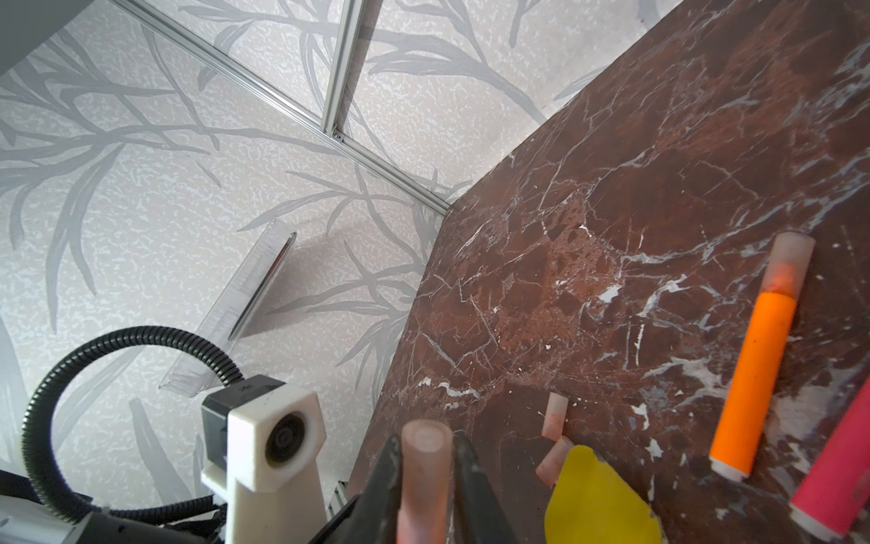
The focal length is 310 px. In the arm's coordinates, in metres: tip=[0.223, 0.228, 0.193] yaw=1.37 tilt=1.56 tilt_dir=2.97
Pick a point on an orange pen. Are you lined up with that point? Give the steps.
Orange pen: pixel (744, 412)
Where the gripper would land, going straight down: (420, 449)
Gap right in the picture: about 0.050 m
Gap up in the picture: about 0.050 m
Picture right, in the arm's axes = (cos(yaw), sin(yaw)) = (cos(1.37), sin(1.37)) = (0.199, 0.980)
Picture up, in the arm's axes = (-sin(yaw), cos(yaw)) = (-0.980, 0.199)
Move = gap right * picture right + gap up * picture up = 0.050 * (0.199, 0.980) + 0.050 * (-0.980, 0.199) = (-0.039, 0.059) m
New position = tip + move = (0.223, 0.228) + (-0.039, 0.059) = (0.184, 0.287) m
Distance to move = sqrt((-0.039)^2 + 0.059^2) = 0.071 m
Lined up (within 0.02 m)? 0.071 >= 0.02, so no
